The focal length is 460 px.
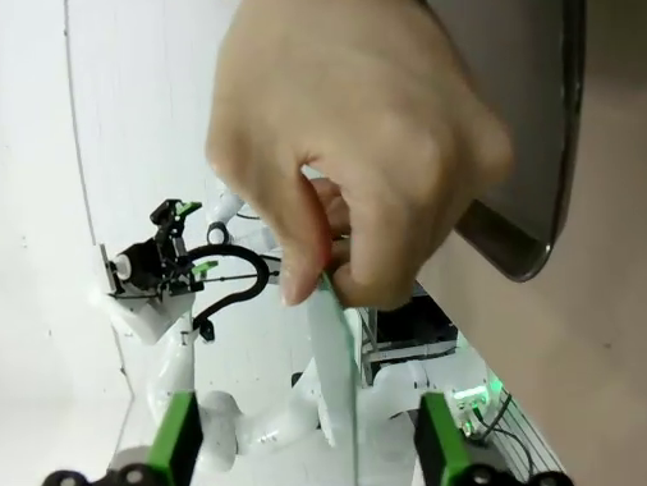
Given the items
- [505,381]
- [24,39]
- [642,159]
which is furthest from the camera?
[24,39]

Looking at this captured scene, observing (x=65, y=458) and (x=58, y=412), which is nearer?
(x=65, y=458)

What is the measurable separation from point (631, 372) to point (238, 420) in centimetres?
88.0

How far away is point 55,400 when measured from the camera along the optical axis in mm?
3288

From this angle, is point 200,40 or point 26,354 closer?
point 200,40

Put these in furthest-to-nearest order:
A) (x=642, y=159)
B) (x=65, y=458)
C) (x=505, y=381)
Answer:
(x=65, y=458) → (x=505, y=381) → (x=642, y=159)

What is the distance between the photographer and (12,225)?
2775 millimetres

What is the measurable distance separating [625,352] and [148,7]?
3013mm

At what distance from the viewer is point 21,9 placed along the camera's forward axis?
2.308 metres

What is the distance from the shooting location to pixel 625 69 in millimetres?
362

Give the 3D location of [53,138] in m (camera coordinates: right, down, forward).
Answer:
(-1.792, -0.729, 2.646)

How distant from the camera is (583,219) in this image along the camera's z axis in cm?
46.4

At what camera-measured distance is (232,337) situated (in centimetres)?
340.0

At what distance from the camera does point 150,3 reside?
250.3 centimetres

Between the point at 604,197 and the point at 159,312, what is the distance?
2.282ft

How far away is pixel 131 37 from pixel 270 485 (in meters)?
3.127

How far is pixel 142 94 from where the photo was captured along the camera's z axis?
8.816ft

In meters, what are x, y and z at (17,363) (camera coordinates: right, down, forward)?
(-2.560, 0.975, 3.138)

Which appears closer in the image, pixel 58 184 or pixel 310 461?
pixel 58 184

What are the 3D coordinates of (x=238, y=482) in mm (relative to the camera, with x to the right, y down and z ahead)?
(-582, 1662, 2845)

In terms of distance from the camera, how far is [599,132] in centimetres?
42.1

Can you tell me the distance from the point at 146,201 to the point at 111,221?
0.294 meters

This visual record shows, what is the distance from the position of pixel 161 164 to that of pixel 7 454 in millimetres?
2529
